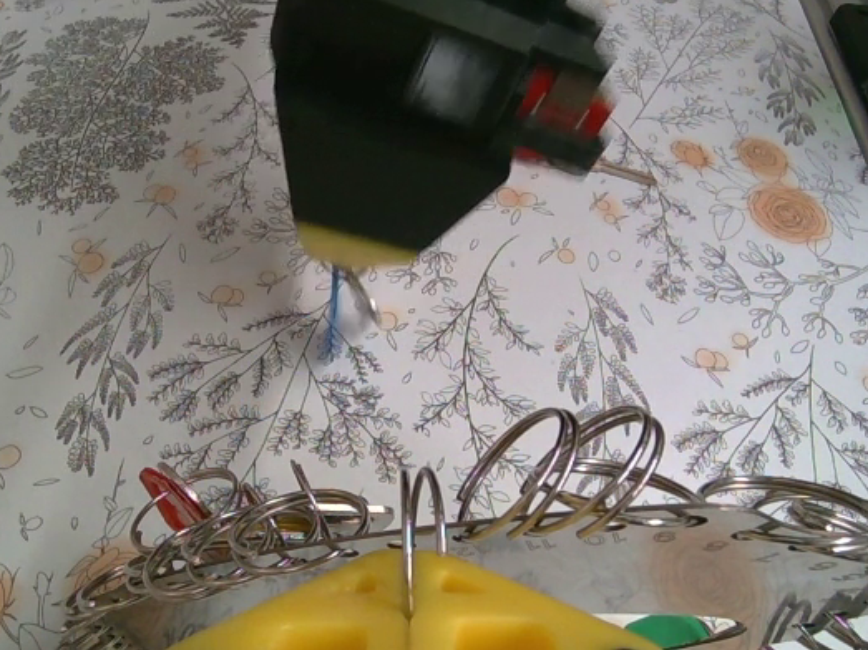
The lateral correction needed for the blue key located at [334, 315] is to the left.
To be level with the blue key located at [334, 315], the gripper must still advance 17.5 cm.
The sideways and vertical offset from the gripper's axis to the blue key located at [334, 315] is 2.8 cm left and 3.3 cm down.
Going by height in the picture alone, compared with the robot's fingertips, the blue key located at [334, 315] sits higher.
